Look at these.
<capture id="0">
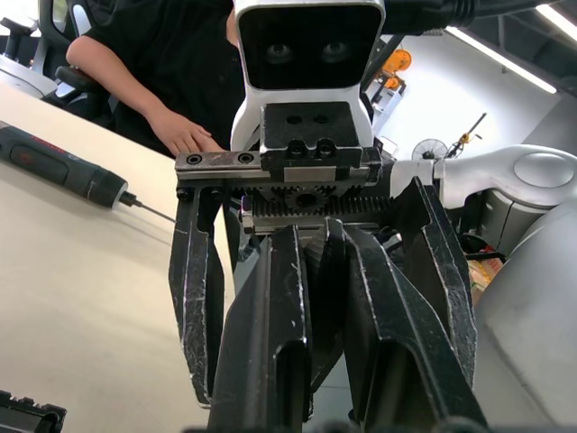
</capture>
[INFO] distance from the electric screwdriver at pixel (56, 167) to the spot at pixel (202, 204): 34.1cm
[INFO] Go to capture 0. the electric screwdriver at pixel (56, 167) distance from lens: 38.5cm
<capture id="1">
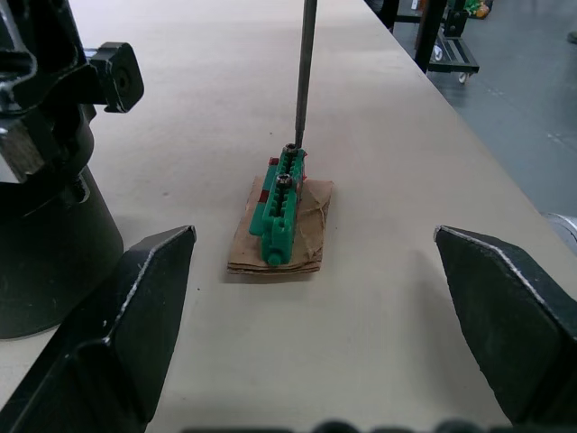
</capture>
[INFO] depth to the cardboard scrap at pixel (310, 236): 11.4cm
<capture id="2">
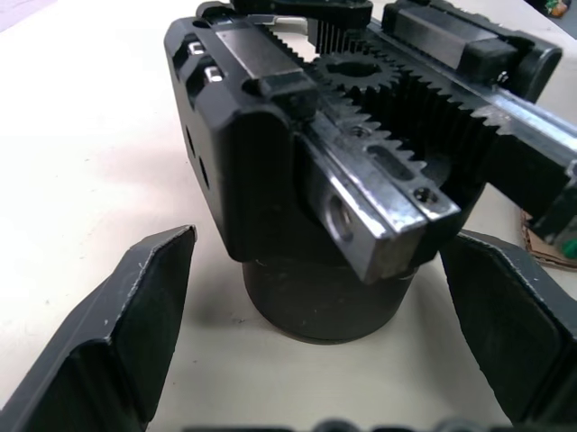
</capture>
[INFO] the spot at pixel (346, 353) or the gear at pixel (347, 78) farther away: The spot at pixel (346, 353)
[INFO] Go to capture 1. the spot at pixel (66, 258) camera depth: 8.8cm
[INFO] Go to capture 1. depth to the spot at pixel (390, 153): 15.8cm
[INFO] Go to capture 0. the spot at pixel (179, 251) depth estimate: 11.1cm
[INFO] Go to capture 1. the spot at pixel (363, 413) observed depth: 8.0cm
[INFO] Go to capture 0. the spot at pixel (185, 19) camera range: 90.3cm
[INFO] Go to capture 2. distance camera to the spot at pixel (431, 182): 5.1cm
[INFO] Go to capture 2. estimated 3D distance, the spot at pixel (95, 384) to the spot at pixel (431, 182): 6.1cm
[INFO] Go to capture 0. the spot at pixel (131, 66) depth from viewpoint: 91.3cm
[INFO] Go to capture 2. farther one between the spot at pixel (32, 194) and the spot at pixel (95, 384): The spot at pixel (32, 194)
